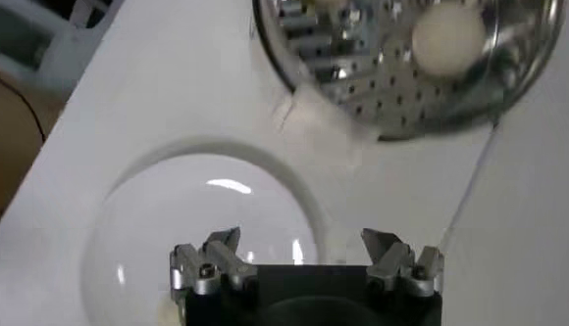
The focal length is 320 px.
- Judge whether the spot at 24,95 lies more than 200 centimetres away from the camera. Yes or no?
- No.
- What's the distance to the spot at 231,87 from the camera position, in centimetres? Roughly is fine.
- 46 centimetres.
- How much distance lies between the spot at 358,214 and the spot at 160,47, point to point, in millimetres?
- 381 millimetres.
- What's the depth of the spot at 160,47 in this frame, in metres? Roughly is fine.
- 0.45 metres.
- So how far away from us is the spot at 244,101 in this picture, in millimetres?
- 466 millimetres.
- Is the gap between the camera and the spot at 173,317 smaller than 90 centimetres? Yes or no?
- Yes.
